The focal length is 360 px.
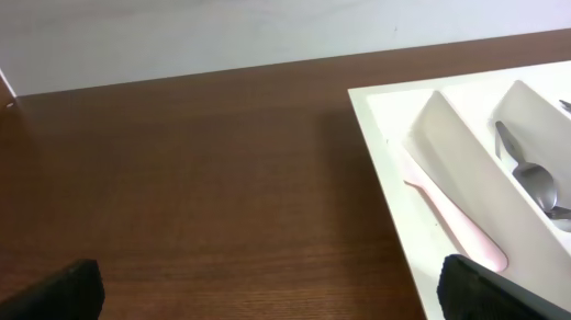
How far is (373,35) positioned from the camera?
1.904 ft

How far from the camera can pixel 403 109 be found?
15.40 inches

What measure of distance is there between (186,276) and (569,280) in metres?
0.260

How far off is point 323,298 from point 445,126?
0.702 feet

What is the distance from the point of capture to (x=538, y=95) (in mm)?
349

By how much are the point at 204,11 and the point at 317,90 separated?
22.6 cm

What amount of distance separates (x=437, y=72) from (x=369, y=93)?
0.174 meters

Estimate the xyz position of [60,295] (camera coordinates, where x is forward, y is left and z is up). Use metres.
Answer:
(0.077, 0.049, -0.030)

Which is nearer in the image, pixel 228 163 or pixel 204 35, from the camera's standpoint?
pixel 228 163

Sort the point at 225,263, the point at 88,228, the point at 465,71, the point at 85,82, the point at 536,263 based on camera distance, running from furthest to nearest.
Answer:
the point at 85,82 → the point at 465,71 → the point at 88,228 → the point at 225,263 → the point at 536,263

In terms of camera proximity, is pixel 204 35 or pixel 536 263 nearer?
pixel 536 263

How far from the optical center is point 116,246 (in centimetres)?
32.4

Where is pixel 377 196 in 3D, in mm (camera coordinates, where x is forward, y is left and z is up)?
(335, -85, -34)

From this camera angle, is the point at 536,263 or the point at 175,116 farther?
the point at 175,116

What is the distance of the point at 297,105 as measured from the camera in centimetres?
48.5

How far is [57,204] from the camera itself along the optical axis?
1.253 feet

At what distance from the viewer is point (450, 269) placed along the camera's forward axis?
92 mm

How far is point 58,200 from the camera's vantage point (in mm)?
389

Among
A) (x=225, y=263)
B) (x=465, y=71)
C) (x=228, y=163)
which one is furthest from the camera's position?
(x=465, y=71)

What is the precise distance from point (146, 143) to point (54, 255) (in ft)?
0.585

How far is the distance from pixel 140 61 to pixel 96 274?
58.4cm

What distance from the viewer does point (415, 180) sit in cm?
34.5

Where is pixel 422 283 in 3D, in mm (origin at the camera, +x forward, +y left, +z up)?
(218, -82, -74)
